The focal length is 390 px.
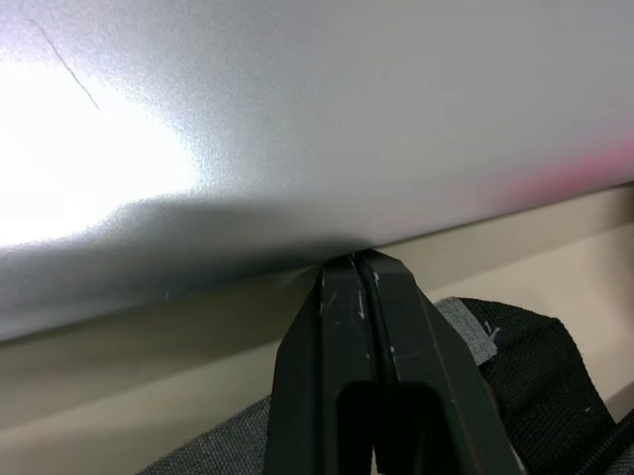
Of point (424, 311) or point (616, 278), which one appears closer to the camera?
point (424, 311)

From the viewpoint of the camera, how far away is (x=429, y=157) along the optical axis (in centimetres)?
8.7

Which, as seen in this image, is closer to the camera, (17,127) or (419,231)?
(17,127)

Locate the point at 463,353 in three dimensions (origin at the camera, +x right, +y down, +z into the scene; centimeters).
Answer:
(2.4, 2.0, 6.3)

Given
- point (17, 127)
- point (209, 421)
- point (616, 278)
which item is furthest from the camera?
point (616, 278)

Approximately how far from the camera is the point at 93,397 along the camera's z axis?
0.258ft

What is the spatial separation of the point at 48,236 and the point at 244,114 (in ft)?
0.13

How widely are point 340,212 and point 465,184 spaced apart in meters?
0.04

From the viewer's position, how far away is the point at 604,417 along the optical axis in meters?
0.12

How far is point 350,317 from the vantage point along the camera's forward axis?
0.222 ft

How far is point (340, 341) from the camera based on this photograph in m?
0.06

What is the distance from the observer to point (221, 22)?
6.5 cm

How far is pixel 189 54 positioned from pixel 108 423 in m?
0.07

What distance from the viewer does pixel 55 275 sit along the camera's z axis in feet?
0.23

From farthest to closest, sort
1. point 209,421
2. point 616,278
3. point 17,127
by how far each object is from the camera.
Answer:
point 616,278
point 209,421
point 17,127

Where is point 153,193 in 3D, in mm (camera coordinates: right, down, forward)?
(-30, -7, 70)

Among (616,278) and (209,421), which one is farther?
(616,278)

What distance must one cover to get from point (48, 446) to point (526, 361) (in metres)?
0.12

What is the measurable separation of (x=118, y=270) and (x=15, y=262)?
0.052 feet

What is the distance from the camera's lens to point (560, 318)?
0.405 ft

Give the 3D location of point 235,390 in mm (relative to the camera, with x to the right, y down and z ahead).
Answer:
(-18, 34, 85)

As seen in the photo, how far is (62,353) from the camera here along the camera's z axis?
0.08 m

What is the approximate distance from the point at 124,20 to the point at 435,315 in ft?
0.23
